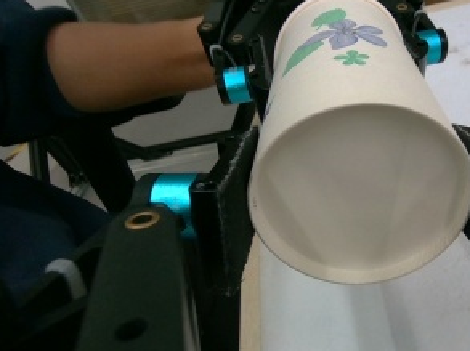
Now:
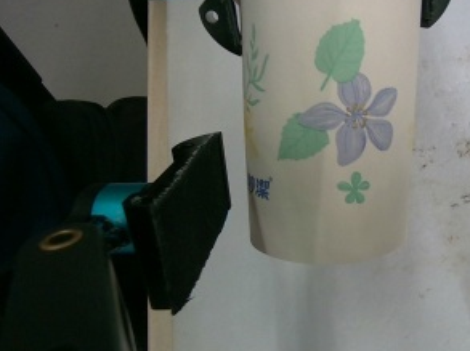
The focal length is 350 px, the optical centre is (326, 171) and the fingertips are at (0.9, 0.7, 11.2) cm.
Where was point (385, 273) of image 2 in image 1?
[453, 314]
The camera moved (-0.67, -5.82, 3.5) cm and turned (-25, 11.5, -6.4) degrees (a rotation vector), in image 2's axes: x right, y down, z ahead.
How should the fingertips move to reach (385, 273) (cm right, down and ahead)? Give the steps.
Same point in image 1: (453, 314)
Lens distortion: small
Without the rotation = (453, 314) rotated by (25, -11.5, 6.4) degrees = (364, 159)
Disparity in y = 159 - 273 = -114 px
Pixels from centre = 159 - 171 = -12 px
Depth = (focal length * move down - pixels from centre * move ahead) / disparity = (350 * (-5.82) - (-12) * 3.5) / (-114) = (-2037 - (-42)) / (-114) = -1995 / (-114) = 17.5 cm
Right of the camera = (x - centre x) * depth / focal length = (385 - 326) * 17.5 / 350 = 3.0 cm
Down from the camera = (y - centre y) * depth / focal length = (273 - 171) * 17.5 / 350 = 5.1 cm
From the fingertips = (right, down, depth) - fingertips = (3.0, 5.1, 17.5) - (0.9, 0.7, 11.2) = (2.1, 4.4, 6.3) cm
Is that point where the fingertips would close? no
